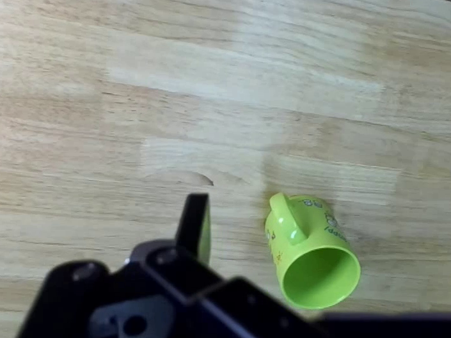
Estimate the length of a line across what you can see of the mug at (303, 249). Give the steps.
Real span ≈ 8.0 cm
Endpoints: (272, 259), (346, 238)
Span in the image = sqrt((346 - 272)^2 + (259 - 238)^2) = 77 px
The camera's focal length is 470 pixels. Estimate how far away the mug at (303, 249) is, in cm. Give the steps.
Distance from the camera = focal length * real span / span in the image = 470 * 8.0 / 77 = 48.8 cm
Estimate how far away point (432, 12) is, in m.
0.468
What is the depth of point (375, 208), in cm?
57.3
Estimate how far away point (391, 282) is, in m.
0.638
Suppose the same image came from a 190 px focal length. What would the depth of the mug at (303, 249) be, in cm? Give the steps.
Distance from the camera = focal length * real span / span in the image = 190 * 8.0 / 77 = 19.7 cm
